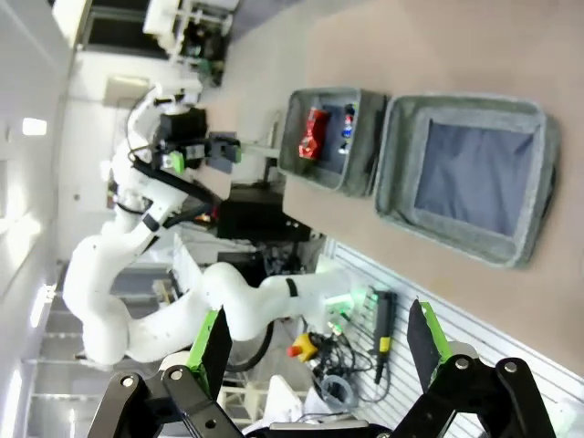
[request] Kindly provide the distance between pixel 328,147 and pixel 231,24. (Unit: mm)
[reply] A straight line from pixel 328,147 to pixel 231,24 would be 5063 millimetres long.
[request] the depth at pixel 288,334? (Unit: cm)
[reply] Pixel 288,334 is at a depth of 274.6 centimetres.
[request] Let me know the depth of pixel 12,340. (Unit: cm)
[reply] Along the camera's viewing axis, pixel 12,340 is 251.8 centimetres out.
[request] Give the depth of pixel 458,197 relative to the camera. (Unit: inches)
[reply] Pixel 458,197 lies at roughly 19.7 inches from the camera.
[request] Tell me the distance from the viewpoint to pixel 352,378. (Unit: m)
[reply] Measured from the camera, pixel 352,378 is 0.918 metres away.
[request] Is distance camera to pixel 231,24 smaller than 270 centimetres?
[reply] no
